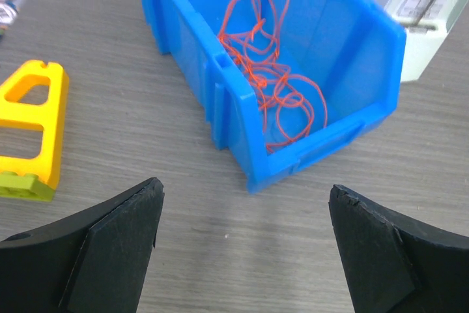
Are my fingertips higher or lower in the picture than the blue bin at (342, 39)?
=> lower
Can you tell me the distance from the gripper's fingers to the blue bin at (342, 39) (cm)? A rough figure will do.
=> 19 centimetres
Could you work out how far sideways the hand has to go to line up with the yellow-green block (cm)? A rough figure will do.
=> 18 centimetres to the left
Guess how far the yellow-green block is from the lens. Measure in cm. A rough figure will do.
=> 21 centimetres
